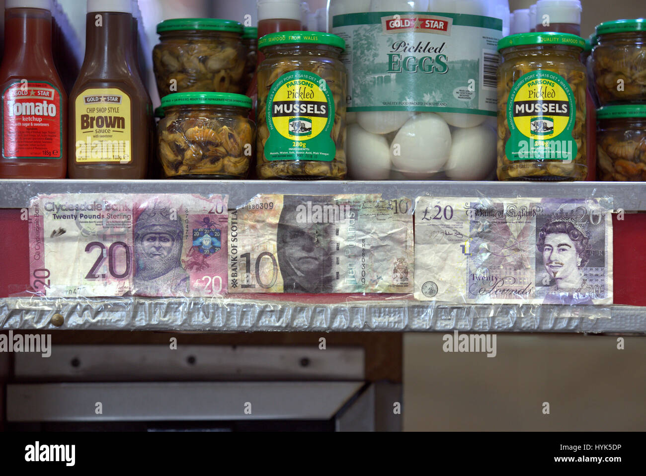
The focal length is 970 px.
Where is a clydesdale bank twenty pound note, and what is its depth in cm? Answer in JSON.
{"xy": [128, 244], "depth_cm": 75.9}
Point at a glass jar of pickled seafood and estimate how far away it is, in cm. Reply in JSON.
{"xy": [301, 107], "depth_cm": 74.3}
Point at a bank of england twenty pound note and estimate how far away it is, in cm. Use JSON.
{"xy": [514, 251], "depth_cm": 76.1}
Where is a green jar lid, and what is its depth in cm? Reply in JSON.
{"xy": [206, 99], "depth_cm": 75.3}
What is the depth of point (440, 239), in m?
0.76
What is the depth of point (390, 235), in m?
0.76
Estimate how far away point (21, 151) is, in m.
0.76
